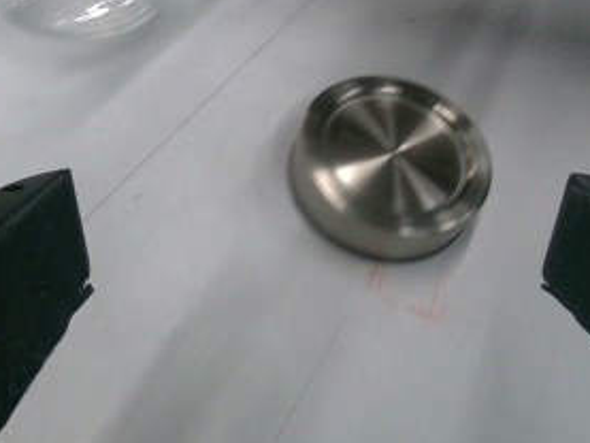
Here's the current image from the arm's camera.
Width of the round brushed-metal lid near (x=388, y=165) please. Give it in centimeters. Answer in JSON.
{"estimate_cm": 7.0}
